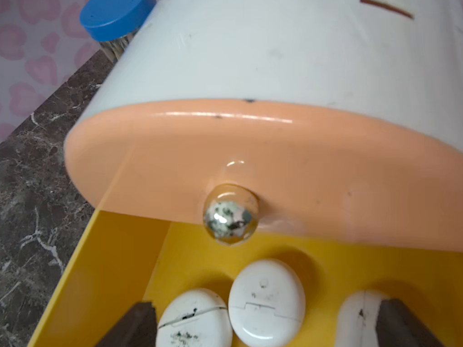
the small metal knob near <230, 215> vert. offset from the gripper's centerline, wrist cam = up by 13 millimeters
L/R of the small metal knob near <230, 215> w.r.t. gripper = left
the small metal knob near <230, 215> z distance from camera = 117 millimeters
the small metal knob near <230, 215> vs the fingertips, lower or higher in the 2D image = higher
